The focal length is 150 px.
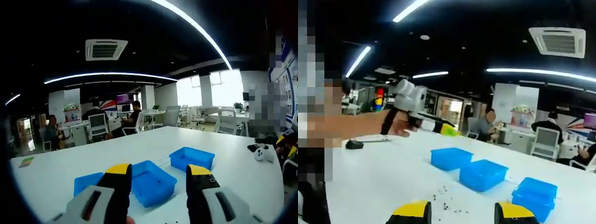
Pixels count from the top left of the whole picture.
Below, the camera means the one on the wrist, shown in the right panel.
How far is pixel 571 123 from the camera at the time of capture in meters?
3.426

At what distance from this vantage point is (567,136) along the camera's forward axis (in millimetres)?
3374

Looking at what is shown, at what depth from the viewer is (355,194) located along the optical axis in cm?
26.0

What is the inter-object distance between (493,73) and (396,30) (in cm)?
299.1

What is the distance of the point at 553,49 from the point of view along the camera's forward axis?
6.017ft

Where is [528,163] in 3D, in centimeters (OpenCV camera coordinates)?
(44.5, 27.0, 67.5)

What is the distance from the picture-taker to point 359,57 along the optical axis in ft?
12.558

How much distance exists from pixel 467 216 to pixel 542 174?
19.16 inches

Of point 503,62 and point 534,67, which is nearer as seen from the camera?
point 534,67

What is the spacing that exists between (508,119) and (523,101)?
66.2 centimetres

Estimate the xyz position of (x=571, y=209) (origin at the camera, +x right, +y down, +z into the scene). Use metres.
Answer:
(0.364, 0.267, 0.239)

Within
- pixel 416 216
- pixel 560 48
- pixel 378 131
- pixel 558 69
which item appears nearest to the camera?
pixel 416 216

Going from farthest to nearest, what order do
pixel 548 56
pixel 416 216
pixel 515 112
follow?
pixel 515 112, pixel 548 56, pixel 416 216

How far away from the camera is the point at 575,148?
1.789 meters

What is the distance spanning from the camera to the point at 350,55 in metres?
3.703

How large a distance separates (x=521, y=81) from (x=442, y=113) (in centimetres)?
264.9

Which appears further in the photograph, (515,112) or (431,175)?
(515,112)

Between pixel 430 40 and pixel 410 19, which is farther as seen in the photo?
pixel 430 40

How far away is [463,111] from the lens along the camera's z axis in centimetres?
446.2

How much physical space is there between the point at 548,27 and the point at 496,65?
223.5 cm

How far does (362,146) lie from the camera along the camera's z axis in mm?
596

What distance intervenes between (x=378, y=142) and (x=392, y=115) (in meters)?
0.472

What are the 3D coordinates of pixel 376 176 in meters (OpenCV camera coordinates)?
(-0.218, 0.184, 0.380)
